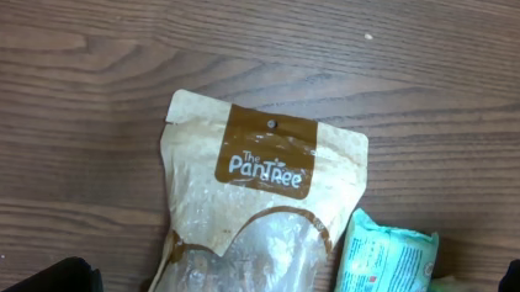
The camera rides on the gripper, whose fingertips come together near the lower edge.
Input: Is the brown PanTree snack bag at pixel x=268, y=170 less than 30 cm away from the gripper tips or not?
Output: yes
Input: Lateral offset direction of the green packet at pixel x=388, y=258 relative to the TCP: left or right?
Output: right
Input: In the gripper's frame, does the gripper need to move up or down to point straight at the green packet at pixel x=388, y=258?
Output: down
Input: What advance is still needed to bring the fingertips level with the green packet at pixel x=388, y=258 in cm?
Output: 16.3 cm
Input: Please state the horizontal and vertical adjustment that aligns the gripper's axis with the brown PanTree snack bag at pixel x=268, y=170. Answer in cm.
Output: 1.4 cm to the left; 7.3 cm down
